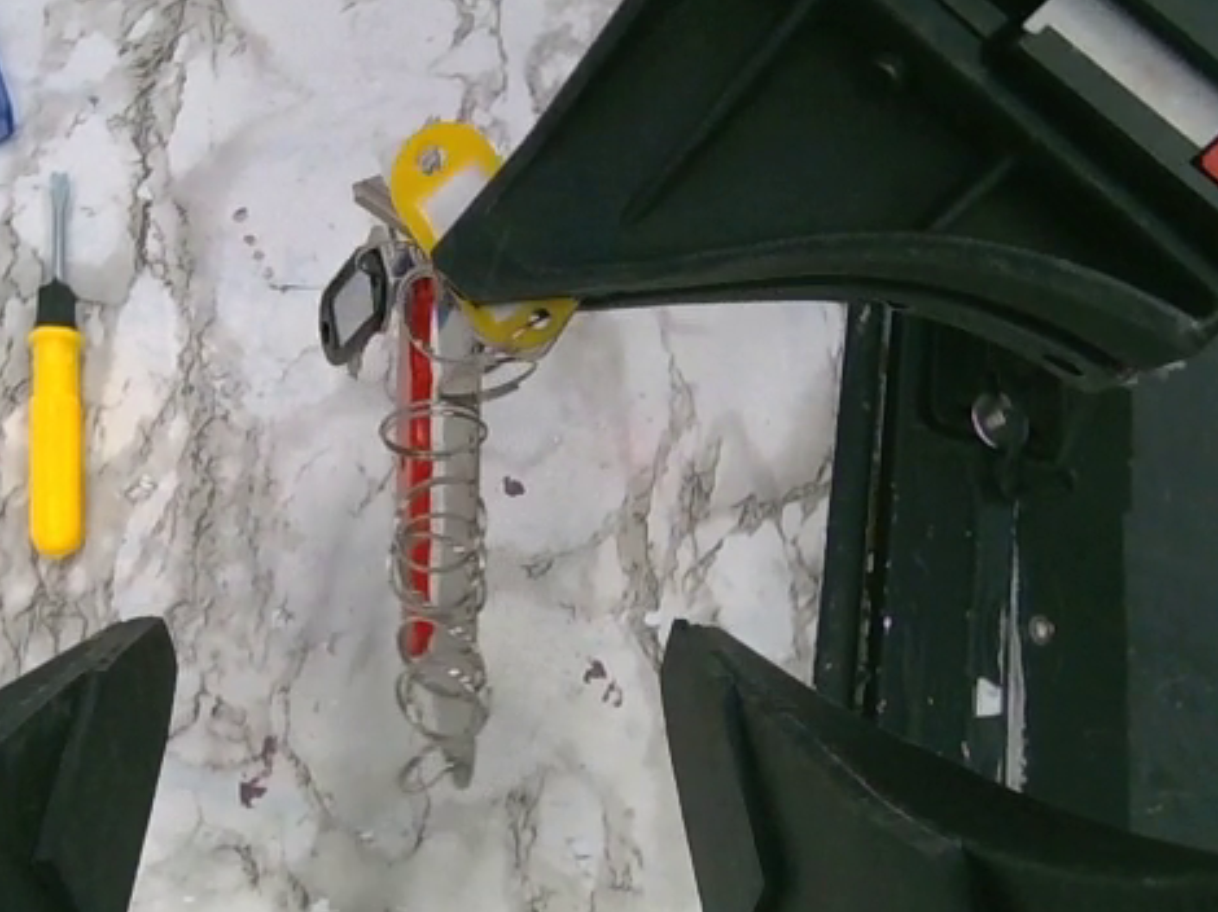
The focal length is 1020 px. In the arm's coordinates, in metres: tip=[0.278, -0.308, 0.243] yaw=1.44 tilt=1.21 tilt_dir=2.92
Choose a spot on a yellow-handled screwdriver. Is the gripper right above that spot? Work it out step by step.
Yellow-handled screwdriver: at (58, 405)
Going straight down, the gripper lands at: (303, 777)
Offset right in the picture ≈ -0.093 m
Offset up in the picture ≈ 0.123 m
Picture right, in the arm's axes = (cos(yaw), sin(yaw)) = (cos(1.44), sin(1.44)) = (0.130, 0.991)
Picture up, in the arm's axes = (-sin(yaw), cos(yaw)) = (-0.991, 0.130)
Move = offset right × picture right + offset up × picture up = -0.093 × (0.130, 0.991) + 0.123 × (-0.991, 0.130) = (-0.134, -0.076) m
Target = tip + move = (0.278, -0.308) + (-0.134, -0.076) = (0.144, -0.384) m
Length of the move = √((-0.134)² + (-0.076)²) = 0.154 m
Lined up (within 0.02 m)? 0.154 ≥ 0.02, so no
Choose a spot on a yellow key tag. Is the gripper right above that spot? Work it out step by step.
Yellow key tag: at (444, 164)
Going straight down, the gripper lands at: (303, 777)
Offset right in the picture ≈ 0.006 m
Offset up in the picture ≈ 0.095 m
Picture right, in the arm's axes = (cos(yaw), sin(yaw)) = (cos(1.44), sin(1.44)) = (0.130, 0.991)
Picture up, in the arm's axes = (-sin(yaw), cos(yaw)) = (-0.991, 0.130)
Move = offset right × picture right + offset up × picture up = 0.006 × (0.130, 0.991) + 0.095 × (-0.991, 0.130) = (-0.093, 0.018) m
Target = tip + move = (0.278, -0.308) + (-0.093, 0.018) = (0.185, -0.290) m
Length of the move = √((-0.093)² + 0.018²) = 0.095 m
Lined up (within 0.02 m)? 0.095 ≥ 0.02, so no
